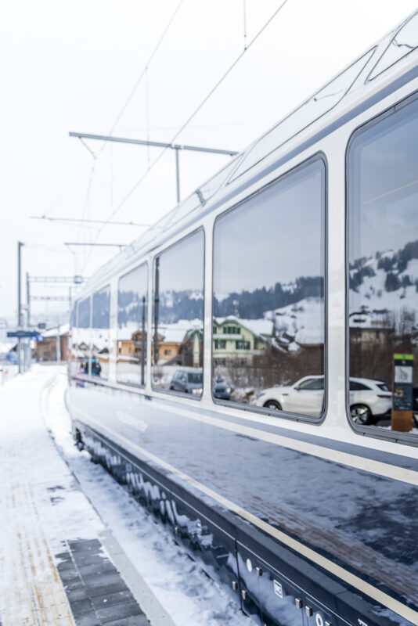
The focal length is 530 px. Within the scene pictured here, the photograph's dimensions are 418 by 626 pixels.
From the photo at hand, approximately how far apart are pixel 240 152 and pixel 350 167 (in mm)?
1501

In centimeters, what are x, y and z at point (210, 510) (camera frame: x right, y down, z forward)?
(1, 127, 342)

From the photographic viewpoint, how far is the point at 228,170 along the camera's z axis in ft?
12.5

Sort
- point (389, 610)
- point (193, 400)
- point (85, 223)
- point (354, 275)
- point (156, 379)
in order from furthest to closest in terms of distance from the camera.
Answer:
1. point (85, 223)
2. point (156, 379)
3. point (193, 400)
4. point (354, 275)
5. point (389, 610)

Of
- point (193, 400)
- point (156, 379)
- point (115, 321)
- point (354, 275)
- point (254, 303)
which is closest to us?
point (354, 275)

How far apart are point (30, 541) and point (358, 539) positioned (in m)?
3.67

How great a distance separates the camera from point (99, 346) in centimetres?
779

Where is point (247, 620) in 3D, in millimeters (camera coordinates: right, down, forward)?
(242, 1926, 3332)

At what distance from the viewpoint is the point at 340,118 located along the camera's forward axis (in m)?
2.43

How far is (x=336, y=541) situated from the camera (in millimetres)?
2287

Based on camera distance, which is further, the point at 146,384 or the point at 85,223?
the point at 85,223

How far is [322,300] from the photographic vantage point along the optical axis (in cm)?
251

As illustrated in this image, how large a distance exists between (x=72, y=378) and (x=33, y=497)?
172 inches

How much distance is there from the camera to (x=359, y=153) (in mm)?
2301

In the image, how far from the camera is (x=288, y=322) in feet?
9.23

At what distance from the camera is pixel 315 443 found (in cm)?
250

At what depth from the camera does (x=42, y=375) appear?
38.2 m

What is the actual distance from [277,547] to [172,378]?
6.77 feet

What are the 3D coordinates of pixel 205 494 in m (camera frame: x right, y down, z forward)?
(-0.02, 1.21, 3.55)

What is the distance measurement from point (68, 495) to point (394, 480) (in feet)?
16.7

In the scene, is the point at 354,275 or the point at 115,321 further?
the point at 115,321

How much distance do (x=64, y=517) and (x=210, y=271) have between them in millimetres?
3301

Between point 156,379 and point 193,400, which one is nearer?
point 193,400
